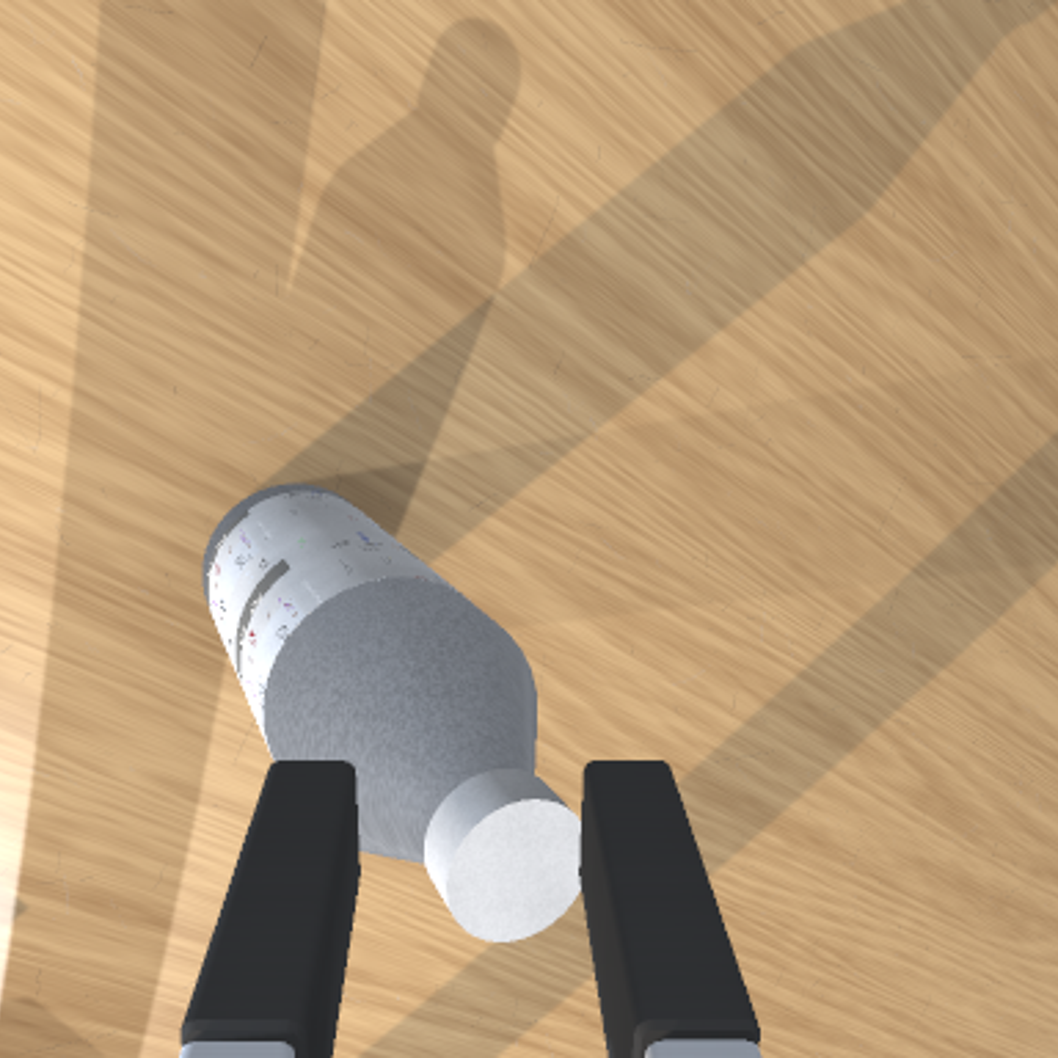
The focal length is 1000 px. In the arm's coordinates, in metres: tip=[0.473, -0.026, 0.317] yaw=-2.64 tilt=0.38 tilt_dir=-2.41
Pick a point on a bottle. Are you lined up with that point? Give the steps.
Bottle: at (395, 701)
Going straight down, the gripper lands at: (188, 436)
Error right in the image ≈ 0.024 m
Error up in the image ≈ -0.034 m
Image right, in the arm's axes = (cos(yaw), sin(yaw)) = (cos(-2.64), sin(-2.64)) = (-0.877, -0.481)
Image up, in the arm's axes = (-sin(yaw), cos(yaw)) = (0.481, -0.877)
Move = error right * image right + error up * image up = 0.024 * (-0.877, -0.481) + (-0.034) * (0.481, -0.877) = (-0.037, 0.018) m
Goal = tip + move = (0.473, -0.026) + (-0.037, 0.018) = (0.436, -0.008) m
Length of the move = sqrt((-0.037)^2 + 0.018^2) = 0.041 m
Lined up (within 0.02 m)? 0.041 >= 0.02, so no
